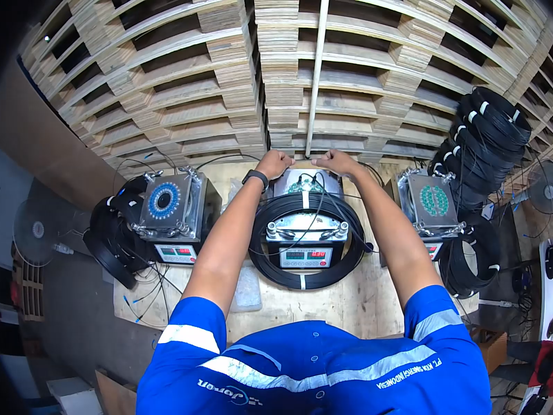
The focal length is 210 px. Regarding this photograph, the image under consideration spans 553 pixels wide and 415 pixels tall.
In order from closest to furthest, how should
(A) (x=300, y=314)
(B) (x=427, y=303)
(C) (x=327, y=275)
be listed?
(B) (x=427, y=303) < (C) (x=327, y=275) < (A) (x=300, y=314)

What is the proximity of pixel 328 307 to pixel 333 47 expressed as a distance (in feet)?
2.930

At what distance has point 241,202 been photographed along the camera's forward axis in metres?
0.407

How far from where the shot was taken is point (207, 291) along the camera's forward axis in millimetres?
278

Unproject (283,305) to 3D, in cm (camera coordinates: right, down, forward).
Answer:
(2.2, 34.8, 70.6)

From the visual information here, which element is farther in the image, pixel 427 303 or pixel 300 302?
pixel 300 302

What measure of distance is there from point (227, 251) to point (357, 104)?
2.518 feet

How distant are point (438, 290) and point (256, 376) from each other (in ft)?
0.929

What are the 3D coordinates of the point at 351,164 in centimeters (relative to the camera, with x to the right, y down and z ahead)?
(18.1, -10.6, 49.1)

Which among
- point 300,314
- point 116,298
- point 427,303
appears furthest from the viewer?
point 116,298

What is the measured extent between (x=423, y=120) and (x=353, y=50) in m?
0.456

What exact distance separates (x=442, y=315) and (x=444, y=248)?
0.571 meters

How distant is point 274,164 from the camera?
20.38 inches

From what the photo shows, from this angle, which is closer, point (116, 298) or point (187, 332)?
point (187, 332)

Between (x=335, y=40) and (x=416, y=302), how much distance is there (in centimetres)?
83.4

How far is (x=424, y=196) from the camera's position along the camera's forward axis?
1.714ft

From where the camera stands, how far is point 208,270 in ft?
1.000

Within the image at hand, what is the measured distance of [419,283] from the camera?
9.98 inches

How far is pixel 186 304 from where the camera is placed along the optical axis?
0.254 metres

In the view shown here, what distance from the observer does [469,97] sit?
447 millimetres

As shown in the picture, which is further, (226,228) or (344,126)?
(344,126)

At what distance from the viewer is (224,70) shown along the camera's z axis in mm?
605

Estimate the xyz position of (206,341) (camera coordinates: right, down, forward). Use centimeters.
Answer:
(-9.2, 16.6, 21.9)
